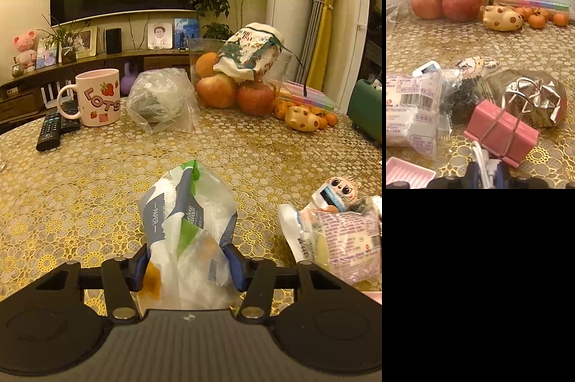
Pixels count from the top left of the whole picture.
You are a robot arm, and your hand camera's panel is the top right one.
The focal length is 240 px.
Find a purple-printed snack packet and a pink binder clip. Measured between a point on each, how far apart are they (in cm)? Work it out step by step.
Purple-printed snack packet: at (393, 110), depth: about 18.2 cm
Pink binder clip: at (501, 132), depth: about 17.4 cm
Difference across the image: about 8.7 cm
Depth difference = 18.2 - 17.4 = 0.8 cm
Distance = sqrt(difference across the image^2 + depth difference^2) = sqrt(8.7^2 + 0.8^2) = 8.7 cm
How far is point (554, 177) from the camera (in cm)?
18.4
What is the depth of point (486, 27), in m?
0.47
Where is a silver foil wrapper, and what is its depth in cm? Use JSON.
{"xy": [532, 97], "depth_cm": 21.1}
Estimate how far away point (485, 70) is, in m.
0.27
